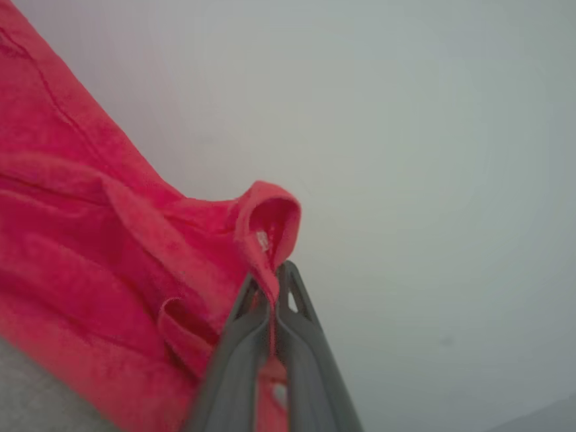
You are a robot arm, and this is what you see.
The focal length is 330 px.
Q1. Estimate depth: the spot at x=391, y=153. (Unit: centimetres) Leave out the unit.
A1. 27.6

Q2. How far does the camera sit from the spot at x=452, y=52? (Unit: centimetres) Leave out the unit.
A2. 26.8

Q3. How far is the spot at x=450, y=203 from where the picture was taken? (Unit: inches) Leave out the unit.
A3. 11.5

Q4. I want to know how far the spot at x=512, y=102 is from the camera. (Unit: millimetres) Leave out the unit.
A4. 278

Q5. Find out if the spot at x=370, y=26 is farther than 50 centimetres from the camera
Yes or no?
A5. no

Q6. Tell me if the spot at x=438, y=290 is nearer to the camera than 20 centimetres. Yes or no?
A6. no

